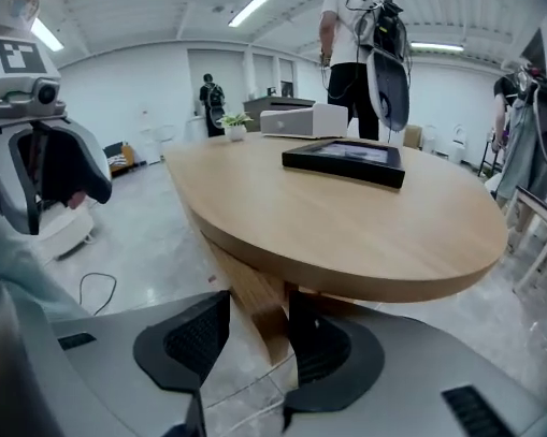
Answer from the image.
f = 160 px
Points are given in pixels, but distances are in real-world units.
1. I'm wondering how far the spot at [242, 132] is from the spot at [184, 224].
708 millimetres
2. Can you estimate how far the spot at [256, 104] is from the spot at [124, 111]?
3246 millimetres
3. Tell me which of the spot at [253, 236] and the spot at [120, 154] sits nearer to the lens.
the spot at [253, 236]
